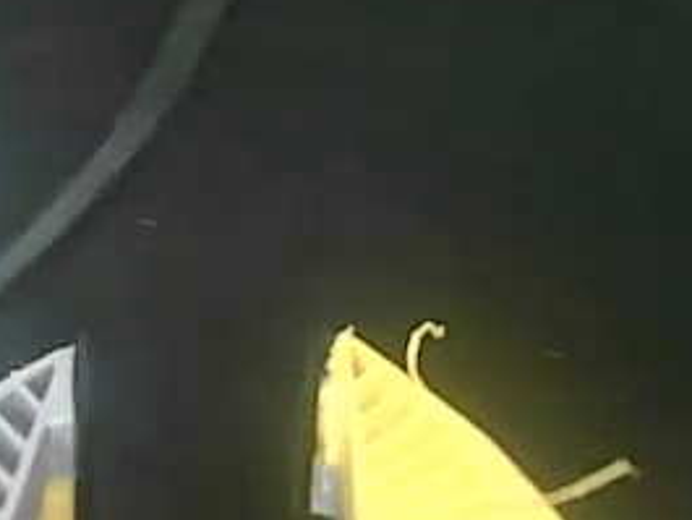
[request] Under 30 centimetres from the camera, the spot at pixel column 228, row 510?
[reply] yep
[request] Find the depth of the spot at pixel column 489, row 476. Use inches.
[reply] 4.2 inches
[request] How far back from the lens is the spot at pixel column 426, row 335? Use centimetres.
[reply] 19.2 centimetres
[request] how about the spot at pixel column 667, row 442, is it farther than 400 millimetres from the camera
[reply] nope
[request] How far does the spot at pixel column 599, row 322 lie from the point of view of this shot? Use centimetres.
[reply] 20.2 centimetres
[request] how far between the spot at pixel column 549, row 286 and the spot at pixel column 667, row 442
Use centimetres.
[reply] 3.2 centimetres
